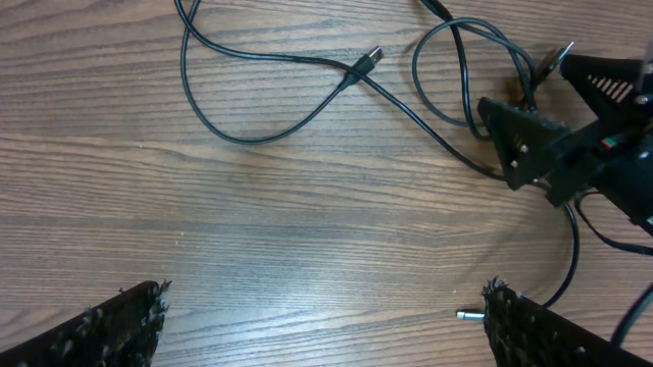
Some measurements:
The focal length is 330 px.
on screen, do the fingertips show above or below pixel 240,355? above
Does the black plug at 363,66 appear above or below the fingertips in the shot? above
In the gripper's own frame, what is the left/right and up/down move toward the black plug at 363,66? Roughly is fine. right by 3 cm, up by 4 cm
